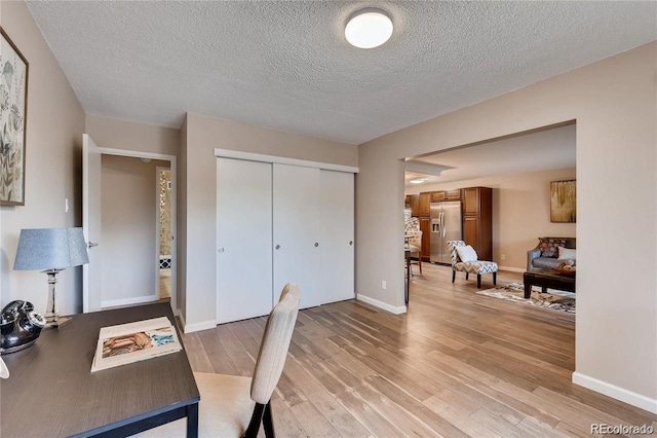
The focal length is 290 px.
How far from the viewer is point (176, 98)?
2.71 meters

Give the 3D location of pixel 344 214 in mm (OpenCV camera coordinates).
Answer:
(238, -69, 4340)

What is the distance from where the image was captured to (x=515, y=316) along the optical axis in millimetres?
3670

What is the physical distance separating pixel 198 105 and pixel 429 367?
3.23 m

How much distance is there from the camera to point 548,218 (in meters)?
6.33

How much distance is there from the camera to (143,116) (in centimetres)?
318

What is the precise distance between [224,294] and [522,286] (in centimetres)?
507

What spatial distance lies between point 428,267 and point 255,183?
211 inches

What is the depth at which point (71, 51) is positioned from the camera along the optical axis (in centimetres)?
196

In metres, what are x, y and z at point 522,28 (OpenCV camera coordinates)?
(1.14, -1.13, 1.71)

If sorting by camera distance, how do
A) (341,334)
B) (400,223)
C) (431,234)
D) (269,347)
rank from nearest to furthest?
(269,347)
(341,334)
(400,223)
(431,234)

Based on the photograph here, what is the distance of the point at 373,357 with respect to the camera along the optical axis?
102 inches

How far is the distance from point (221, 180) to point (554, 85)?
10.6ft

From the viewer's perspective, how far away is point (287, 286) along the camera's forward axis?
1.37m

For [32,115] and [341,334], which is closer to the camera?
[32,115]

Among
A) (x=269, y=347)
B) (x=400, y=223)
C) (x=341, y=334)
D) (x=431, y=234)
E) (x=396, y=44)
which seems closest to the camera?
(x=269, y=347)

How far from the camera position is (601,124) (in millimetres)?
2031

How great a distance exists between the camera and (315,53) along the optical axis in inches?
78.4

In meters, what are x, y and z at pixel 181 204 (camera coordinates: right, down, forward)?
(-1.74, -0.18, 3.41)

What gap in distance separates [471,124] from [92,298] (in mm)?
3914

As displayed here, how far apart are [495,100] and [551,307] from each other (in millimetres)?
3065

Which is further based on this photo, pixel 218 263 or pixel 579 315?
pixel 218 263

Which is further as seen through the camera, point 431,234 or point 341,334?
point 431,234
